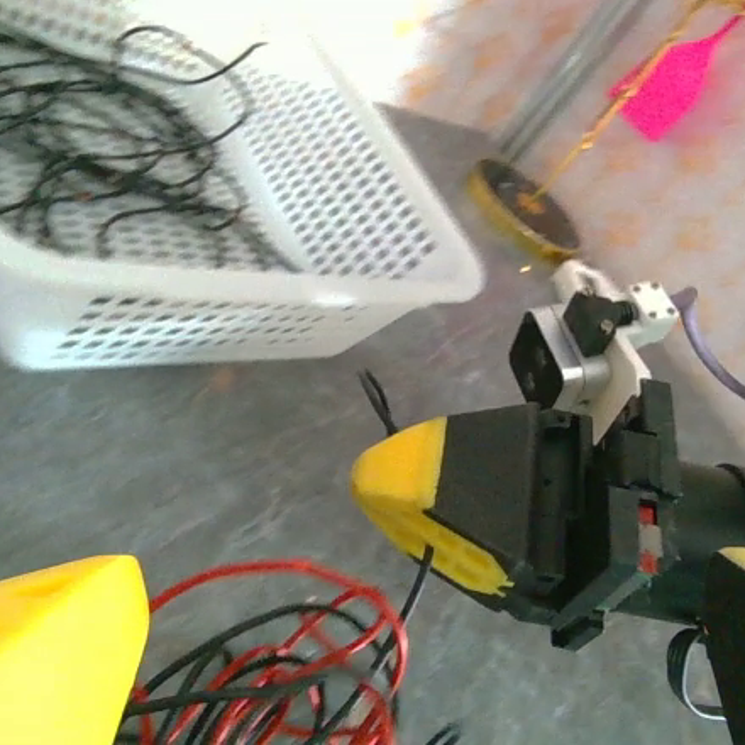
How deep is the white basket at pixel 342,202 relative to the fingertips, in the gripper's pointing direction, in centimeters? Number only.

37.1

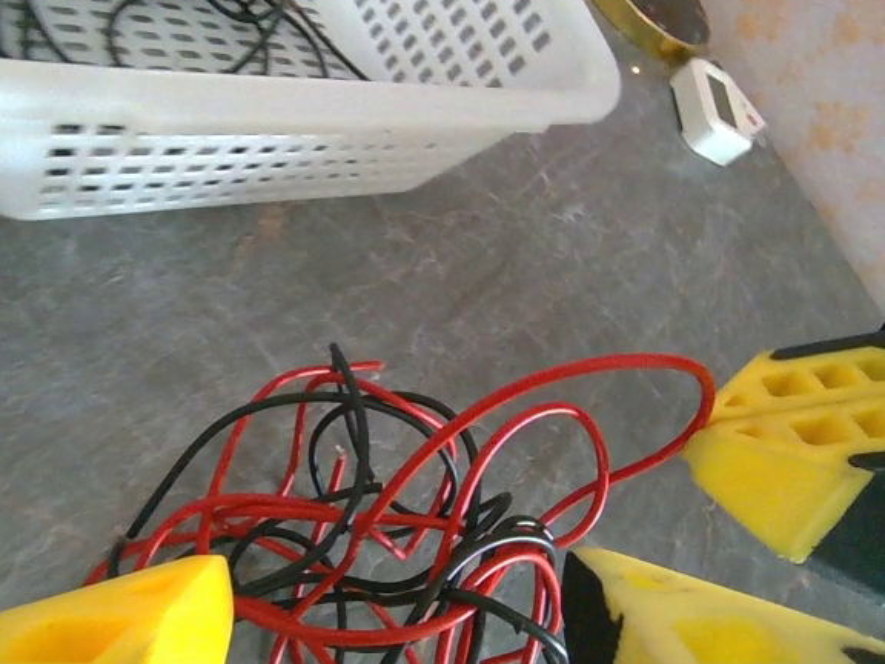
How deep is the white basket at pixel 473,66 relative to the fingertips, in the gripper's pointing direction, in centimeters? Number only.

24.6

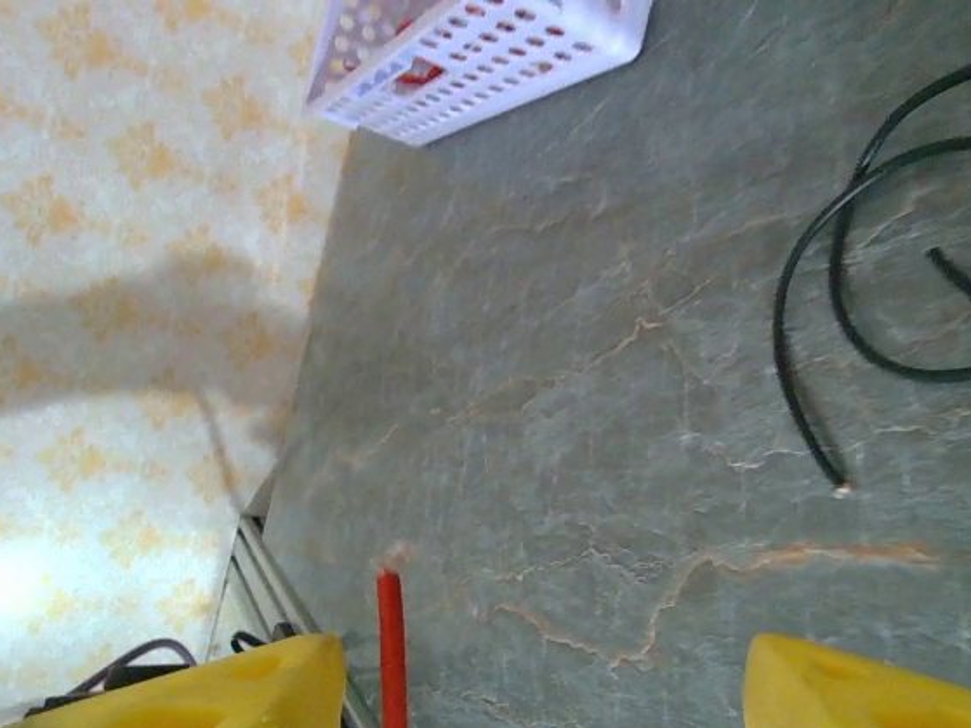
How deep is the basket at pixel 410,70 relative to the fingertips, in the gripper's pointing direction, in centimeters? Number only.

30.5

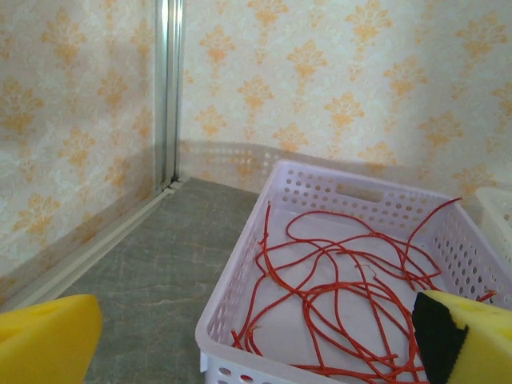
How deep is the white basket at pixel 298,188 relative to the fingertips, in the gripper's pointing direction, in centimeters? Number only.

36.6

